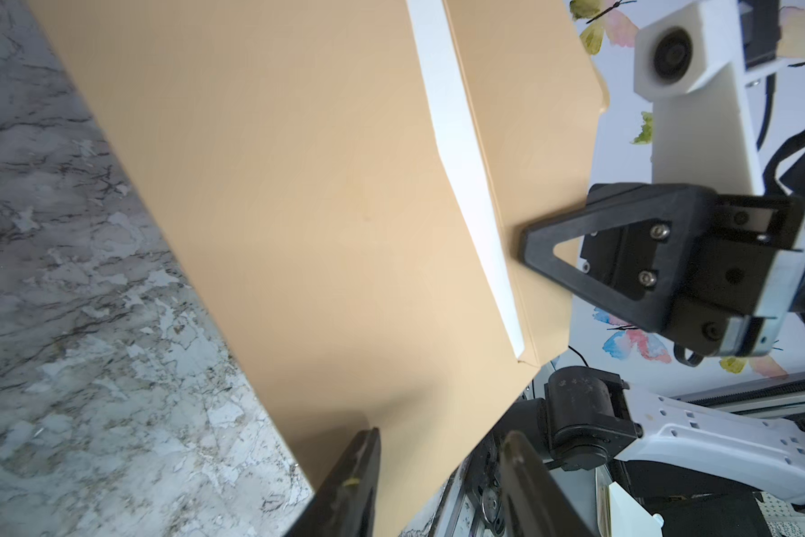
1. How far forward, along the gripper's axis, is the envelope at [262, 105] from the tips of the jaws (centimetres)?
1.1 centimetres
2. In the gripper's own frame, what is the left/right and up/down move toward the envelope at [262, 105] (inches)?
1.5 inches left / 3.5 inches up
